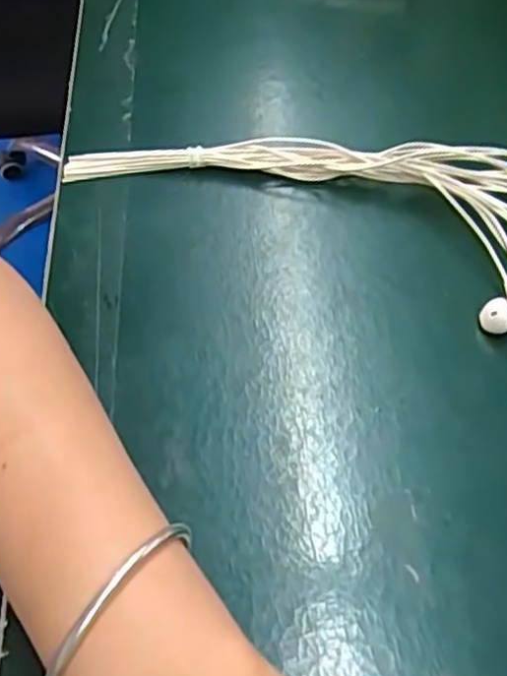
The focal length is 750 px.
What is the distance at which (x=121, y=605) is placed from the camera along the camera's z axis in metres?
0.208

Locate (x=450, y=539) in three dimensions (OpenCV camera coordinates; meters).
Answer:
(0.074, 0.075, 0.292)

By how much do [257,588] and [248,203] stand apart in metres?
0.197

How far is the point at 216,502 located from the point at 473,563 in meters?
0.098

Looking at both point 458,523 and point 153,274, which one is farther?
point 153,274

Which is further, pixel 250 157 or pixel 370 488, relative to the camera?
pixel 250 157

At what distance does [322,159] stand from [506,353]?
13.3 centimetres

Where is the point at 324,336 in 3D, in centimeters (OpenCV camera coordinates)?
(3.2, -0.1, 34.3)

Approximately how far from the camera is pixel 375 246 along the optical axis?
0.374 m

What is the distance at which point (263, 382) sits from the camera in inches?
13.01

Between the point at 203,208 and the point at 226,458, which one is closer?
the point at 226,458

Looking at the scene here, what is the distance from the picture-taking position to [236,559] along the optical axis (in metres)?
0.289

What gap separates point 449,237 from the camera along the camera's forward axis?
0.372m

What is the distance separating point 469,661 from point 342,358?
126mm

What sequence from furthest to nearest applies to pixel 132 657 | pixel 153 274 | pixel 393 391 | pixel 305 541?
pixel 153 274 → pixel 393 391 → pixel 305 541 → pixel 132 657

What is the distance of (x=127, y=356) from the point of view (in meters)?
0.338

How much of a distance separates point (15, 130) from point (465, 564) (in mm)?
829

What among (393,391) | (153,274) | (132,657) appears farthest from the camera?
(153,274)

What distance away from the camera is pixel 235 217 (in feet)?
1.254

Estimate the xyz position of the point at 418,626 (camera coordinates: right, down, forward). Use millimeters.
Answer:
(58, 102, 278)

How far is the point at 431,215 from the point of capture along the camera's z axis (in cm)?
38.4

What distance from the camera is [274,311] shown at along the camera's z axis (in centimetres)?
35.1

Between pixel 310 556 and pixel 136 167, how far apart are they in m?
0.223
